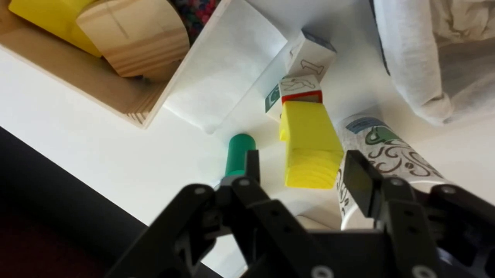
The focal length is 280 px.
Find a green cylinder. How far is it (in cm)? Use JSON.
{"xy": [241, 144], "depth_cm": 28.1}
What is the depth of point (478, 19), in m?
0.196
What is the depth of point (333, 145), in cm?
16.3
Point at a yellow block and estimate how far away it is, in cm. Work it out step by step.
Pixel: (313, 149)
Endpoints: (286, 144), (341, 146)
Apparent size = √((341 - 286)² + (146 - 144)²) = 55 px
True size ≈ 3.1 cm
Depth = focal length × true size / apparent size = 280 × 3.1 / 55 = 15.8 cm
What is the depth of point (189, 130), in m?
0.294
